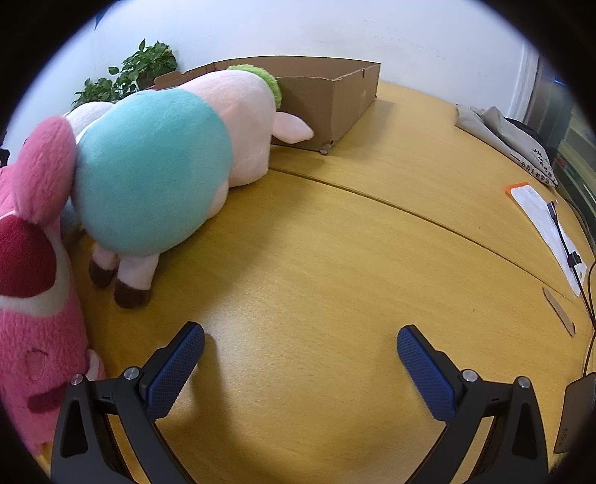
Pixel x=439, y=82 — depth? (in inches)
Approximately 21 in.
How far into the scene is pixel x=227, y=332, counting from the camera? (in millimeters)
117 mm, roughly.
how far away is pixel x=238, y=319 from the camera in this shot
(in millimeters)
It's 122 mm away.
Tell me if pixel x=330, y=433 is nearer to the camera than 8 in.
Yes
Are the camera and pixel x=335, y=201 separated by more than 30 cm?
No
